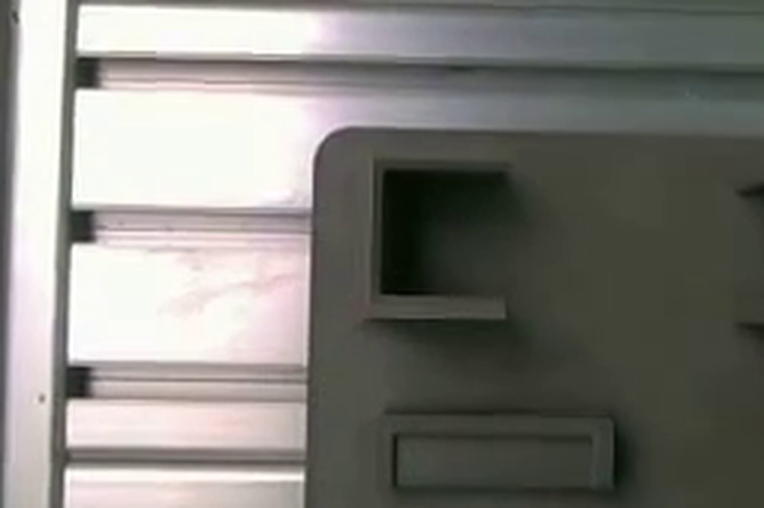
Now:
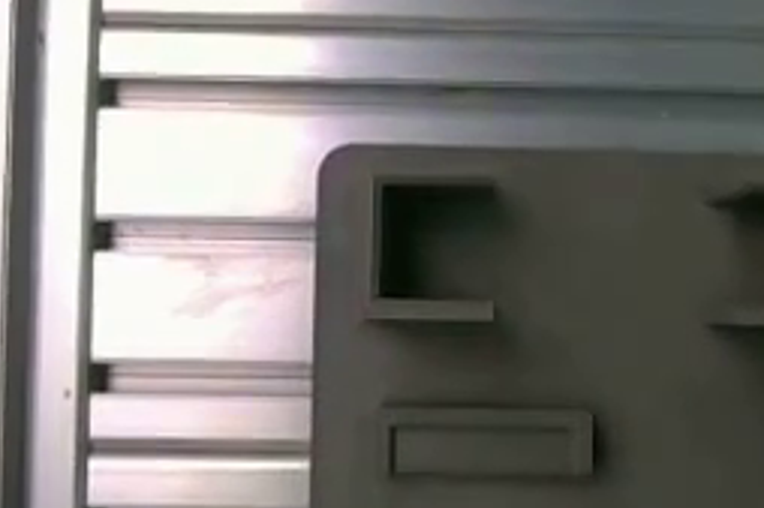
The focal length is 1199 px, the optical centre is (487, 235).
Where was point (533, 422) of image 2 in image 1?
[549, 430]
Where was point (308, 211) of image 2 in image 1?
[304, 202]
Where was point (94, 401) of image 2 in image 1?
[71, 407]
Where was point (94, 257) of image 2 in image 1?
[72, 251]
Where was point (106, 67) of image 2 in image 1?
[85, 45]
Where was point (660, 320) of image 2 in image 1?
[686, 319]
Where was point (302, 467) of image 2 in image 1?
[297, 478]
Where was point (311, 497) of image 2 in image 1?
out of view
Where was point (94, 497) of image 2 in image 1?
out of view
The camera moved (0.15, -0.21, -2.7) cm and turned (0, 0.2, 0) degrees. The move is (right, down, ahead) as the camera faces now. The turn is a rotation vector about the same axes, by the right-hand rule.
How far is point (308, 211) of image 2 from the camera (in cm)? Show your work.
Same point in image 1: (304, 202)
Lens distortion: small
With the camera's turn undone = (304, 202) rotated by (0, -0.2, 0) degrees = (300, 202)
Disparity in y = 202 - 211 = -9 px, too small to triangulate
Depth by eye ≈ 33.5 cm
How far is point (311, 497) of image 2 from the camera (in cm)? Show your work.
Same point in image 1: out of view, so can't triangulate
Depth by eye ≈ 32.5 cm
